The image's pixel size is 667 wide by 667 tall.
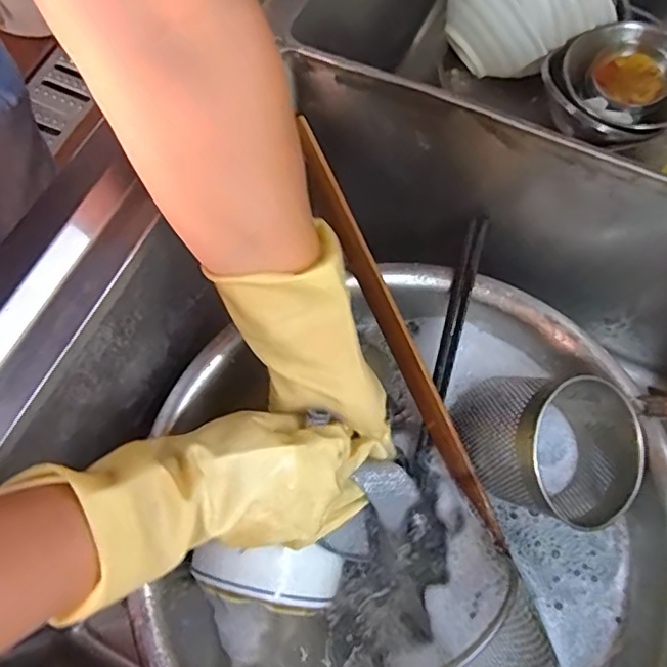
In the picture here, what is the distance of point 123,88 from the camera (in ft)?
0.913

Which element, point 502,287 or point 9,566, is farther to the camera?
point 502,287

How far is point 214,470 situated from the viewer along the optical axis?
1.219 ft

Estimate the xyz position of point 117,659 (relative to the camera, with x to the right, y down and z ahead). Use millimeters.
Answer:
(-203, 303, 547)

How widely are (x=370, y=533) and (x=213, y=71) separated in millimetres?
400

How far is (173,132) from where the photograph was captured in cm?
29.3

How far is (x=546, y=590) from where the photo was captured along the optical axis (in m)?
0.496

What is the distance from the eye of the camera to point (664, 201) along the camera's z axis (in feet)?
1.352

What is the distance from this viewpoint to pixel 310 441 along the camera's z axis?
15.98 inches

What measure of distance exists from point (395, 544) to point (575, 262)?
12.20 inches

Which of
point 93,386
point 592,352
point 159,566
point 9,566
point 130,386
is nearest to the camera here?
point 9,566

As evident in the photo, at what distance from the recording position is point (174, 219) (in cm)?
34.2

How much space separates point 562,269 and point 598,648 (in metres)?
0.326

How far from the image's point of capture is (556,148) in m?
0.417

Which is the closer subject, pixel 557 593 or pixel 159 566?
pixel 159 566

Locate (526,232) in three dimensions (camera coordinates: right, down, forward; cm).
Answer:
(18.0, -9.6, 53.7)

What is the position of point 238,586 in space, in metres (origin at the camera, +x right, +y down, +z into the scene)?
(-0.073, 0.194, 0.450)

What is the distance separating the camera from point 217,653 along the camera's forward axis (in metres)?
0.488

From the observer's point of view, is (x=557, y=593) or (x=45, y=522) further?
(x=557, y=593)

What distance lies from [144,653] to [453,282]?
0.389 m

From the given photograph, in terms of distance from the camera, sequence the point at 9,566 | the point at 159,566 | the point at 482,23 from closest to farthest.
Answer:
the point at 9,566 → the point at 159,566 → the point at 482,23

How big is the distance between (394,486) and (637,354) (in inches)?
12.62

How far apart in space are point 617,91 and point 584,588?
1.737 feet
